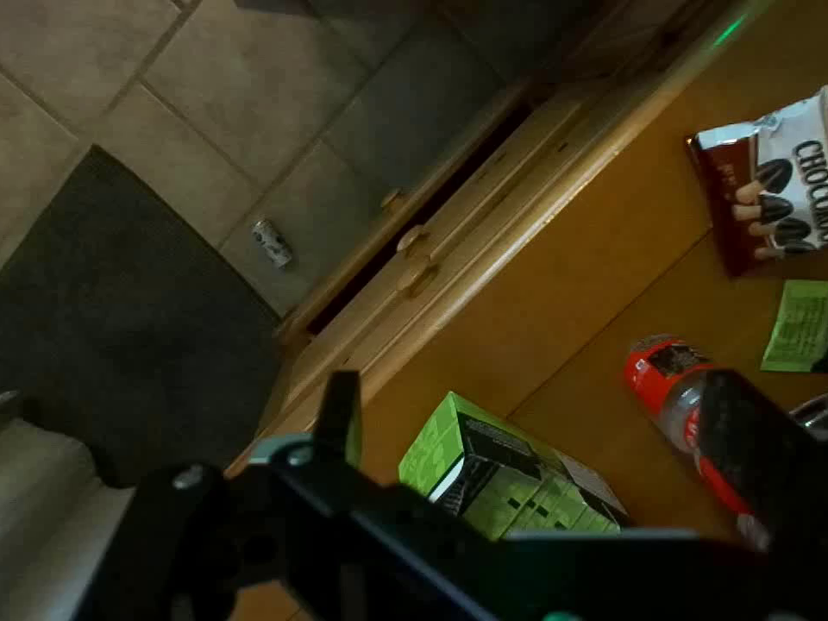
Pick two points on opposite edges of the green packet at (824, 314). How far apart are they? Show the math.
Actual size ≈ 6.5 cm
Edge pixels: (821, 372), (826, 281)
Size in pixels = √((826 - 821)² + (372 - 281)²) = 91 px
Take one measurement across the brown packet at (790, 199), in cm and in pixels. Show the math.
Actual size ≈ 8.6 cm
Edge pixels: (765, 116), (806, 251)
Size in pixels = √((806 - 765)² + (251 - 116)²) = 141 px
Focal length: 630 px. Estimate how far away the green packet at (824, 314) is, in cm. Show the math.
Distance = focal length × actual size / size in pixels = 630 × 6.5 / 91 = 45.0 cm
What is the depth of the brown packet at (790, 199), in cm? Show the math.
Distance = focal length × actual size / size in pixels = 630 × 8.6 / 141 = 38.4 cm
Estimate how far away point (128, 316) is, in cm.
131.3
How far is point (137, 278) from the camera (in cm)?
128.9
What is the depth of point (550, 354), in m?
0.43
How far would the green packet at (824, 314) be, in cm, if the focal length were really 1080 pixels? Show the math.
Distance = focal length × actual size / size in pixels = 1080 × 6.5 / 91 = 77.1 cm
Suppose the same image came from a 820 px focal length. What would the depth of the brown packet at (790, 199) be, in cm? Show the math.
Distance = focal length × actual size / size in pixels = 820 × 8.6 / 141 = 50.0 cm
